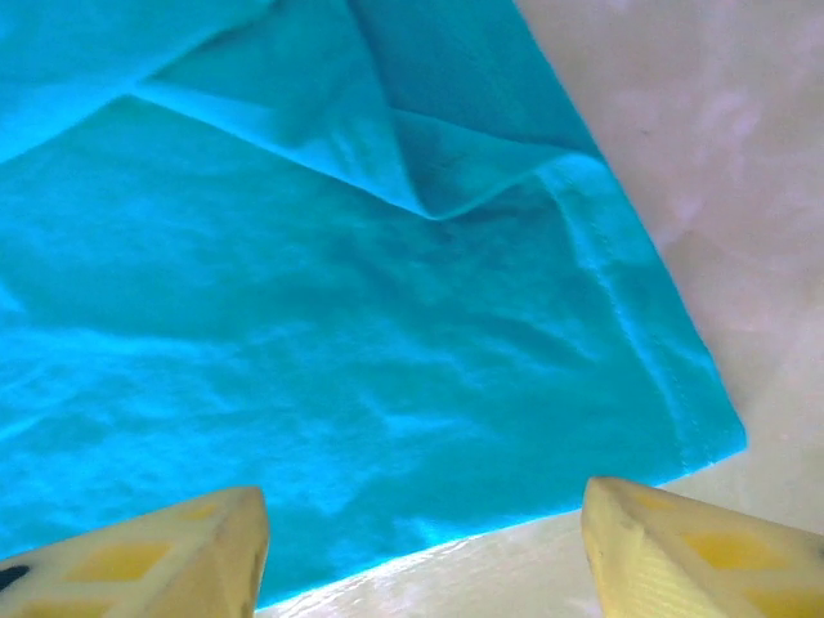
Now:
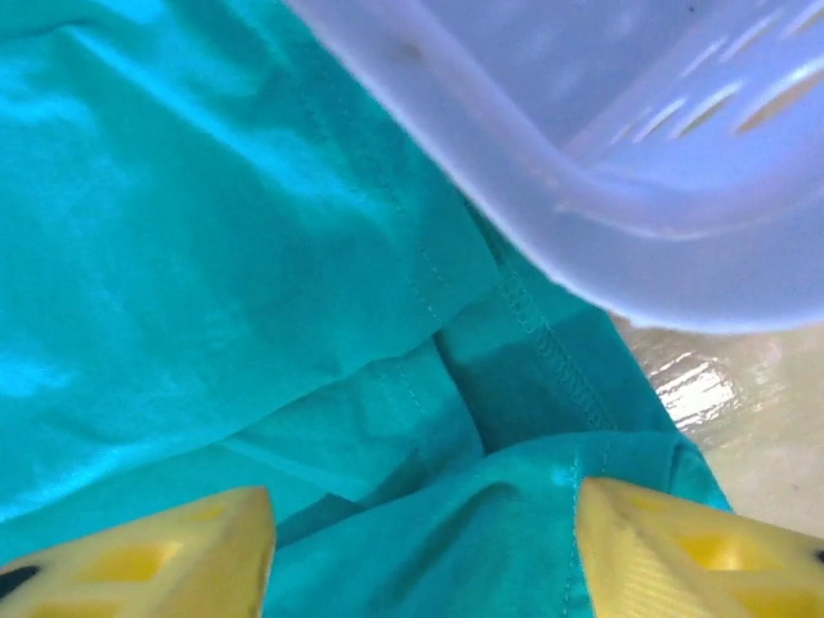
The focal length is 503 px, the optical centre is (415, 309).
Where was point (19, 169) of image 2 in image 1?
out of view
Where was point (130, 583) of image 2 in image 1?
on the gripper
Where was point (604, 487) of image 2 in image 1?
on the gripper
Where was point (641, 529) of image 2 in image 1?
on the gripper
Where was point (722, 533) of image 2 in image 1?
on the gripper
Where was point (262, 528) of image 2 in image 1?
on the gripper
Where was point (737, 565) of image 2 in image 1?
on the gripper
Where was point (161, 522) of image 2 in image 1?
on the gripper
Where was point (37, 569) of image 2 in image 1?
on the gripper
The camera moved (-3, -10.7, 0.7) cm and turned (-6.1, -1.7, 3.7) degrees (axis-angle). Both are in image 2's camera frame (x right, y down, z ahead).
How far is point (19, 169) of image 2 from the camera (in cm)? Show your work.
Match in image 1: out of view, so can't triangulate
Estimated depth ≈ 12.9 cm
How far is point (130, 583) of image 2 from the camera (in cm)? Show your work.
Match in image 1: it moves with the camera, so can't triangulate
Estimated depth ≈ 6.2 cm
